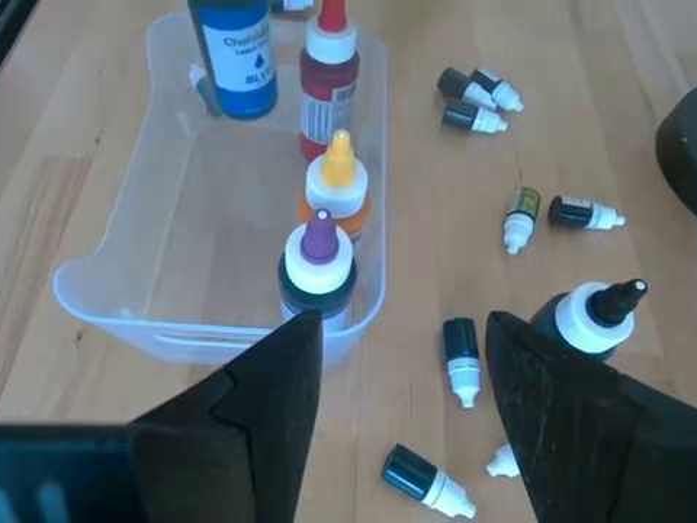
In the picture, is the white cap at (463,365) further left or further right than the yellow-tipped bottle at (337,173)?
right
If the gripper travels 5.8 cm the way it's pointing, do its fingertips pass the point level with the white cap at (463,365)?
no
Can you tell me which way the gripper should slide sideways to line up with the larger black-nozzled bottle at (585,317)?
right
